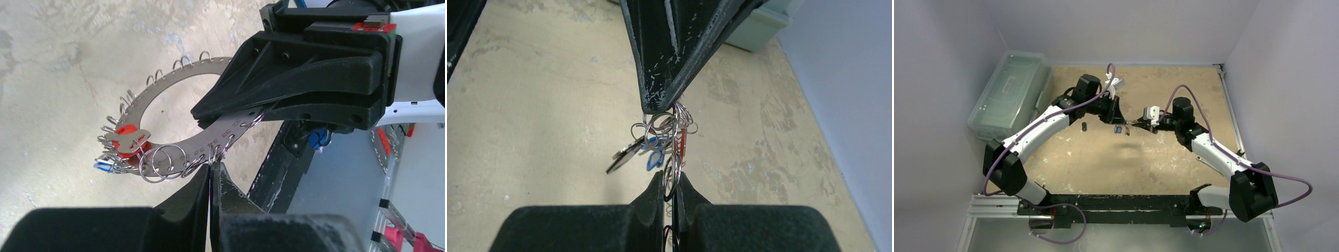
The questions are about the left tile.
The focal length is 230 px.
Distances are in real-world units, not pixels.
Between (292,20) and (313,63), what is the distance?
0.049 m

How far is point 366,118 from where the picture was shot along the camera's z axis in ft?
0.449

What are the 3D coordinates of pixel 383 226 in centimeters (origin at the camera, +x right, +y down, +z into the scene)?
(52.2, 32.5, 74.0)

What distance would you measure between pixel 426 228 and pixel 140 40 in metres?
2.263

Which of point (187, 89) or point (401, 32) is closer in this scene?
point (401, 32)

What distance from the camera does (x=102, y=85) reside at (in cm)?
30.4

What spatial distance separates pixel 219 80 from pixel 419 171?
2.658 metres

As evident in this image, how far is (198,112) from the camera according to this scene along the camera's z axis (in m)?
0.170

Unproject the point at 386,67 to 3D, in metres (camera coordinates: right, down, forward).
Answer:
(0.088, -0.033, 0.121)

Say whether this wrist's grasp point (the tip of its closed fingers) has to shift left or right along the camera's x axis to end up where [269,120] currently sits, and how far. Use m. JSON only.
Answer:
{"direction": "right", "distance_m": 0.041}

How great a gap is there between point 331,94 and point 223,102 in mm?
72

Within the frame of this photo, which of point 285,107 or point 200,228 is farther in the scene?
point 285,107

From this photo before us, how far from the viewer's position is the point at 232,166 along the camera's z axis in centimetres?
41.8

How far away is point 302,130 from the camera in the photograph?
51.7 cm

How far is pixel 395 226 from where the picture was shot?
2.560 feet

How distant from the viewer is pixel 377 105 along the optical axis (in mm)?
135

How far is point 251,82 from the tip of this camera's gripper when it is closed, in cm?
6.5

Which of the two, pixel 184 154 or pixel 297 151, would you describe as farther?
pixel 297 151

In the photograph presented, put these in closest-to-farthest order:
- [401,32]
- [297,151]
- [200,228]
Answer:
[200,228] → [401,32] → [297,151]

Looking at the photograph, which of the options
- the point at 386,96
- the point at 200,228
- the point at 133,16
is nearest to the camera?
the point at 200,228

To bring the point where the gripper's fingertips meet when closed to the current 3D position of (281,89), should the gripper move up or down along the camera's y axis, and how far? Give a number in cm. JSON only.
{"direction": "up", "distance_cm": 4.9}

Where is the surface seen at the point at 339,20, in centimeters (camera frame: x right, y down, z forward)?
(6.8, -6.5, 13.4)

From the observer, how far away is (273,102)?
16.0 cm

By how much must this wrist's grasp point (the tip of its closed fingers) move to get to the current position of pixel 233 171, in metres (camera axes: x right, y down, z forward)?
(0.021, 0.056, 0.270)

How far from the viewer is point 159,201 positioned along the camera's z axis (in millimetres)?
339

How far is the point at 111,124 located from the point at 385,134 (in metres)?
0.859

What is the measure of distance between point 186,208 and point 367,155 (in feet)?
2.582
